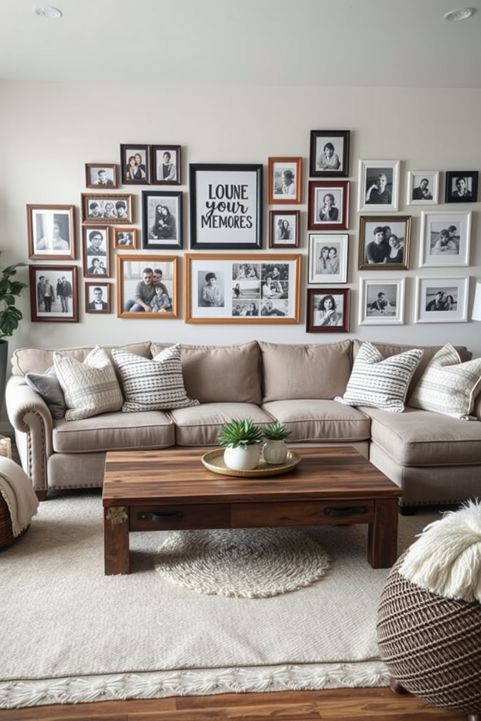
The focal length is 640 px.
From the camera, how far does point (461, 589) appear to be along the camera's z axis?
1758 millimetres

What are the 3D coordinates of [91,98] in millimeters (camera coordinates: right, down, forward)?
(-1070, -1881, 4617)

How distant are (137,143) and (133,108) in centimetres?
25

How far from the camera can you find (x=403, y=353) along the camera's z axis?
167 inches

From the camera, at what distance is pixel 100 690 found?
2.01 m

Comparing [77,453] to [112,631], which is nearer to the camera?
[112,631]

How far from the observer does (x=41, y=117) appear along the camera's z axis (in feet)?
15.1

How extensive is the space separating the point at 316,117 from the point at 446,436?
8.47 ft

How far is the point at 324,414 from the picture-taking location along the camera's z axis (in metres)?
3.95

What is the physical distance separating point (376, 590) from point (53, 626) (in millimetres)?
1288

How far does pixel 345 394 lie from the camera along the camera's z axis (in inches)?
168

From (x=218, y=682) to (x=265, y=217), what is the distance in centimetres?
346

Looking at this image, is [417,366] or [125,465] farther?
[417,366]

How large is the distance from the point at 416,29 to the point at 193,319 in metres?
2.39

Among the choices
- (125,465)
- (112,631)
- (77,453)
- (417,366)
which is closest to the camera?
(112,631)

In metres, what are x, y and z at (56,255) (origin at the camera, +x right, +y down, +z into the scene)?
(-1.36, -0.78, 4.74)

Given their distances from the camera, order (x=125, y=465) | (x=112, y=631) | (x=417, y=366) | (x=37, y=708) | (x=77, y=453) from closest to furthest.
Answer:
(x=37, y=708)
(x=112, y=631)
(x=125, y=465)
(x=77, y=453)
(x=417, y=366)

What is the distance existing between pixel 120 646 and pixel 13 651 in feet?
1.17

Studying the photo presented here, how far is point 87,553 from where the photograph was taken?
299 cm

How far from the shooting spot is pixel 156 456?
128 inches

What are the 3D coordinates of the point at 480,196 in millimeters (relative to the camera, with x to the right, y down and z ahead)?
(1822, -1241, 4879)

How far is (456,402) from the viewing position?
3961mm

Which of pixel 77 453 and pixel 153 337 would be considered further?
pixel 153 337
